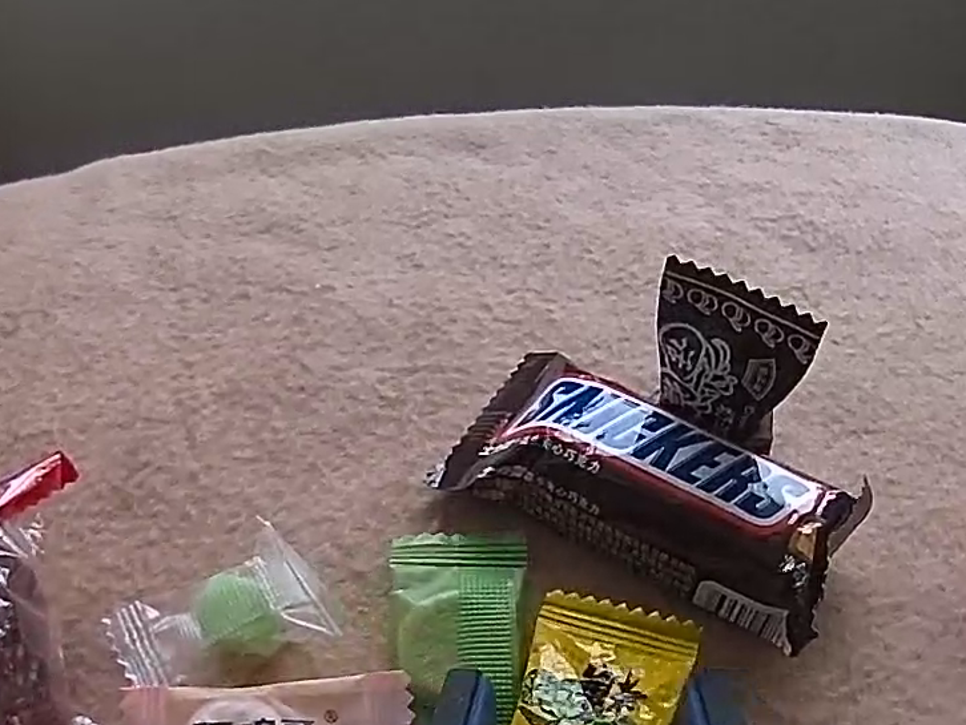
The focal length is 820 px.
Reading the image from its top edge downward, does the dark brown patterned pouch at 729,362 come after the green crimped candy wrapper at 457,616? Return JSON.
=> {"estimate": "no"}
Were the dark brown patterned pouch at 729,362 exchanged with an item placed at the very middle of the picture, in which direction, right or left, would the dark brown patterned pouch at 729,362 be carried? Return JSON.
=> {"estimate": "left"}
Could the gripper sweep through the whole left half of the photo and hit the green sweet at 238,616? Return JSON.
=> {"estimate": "yes"}
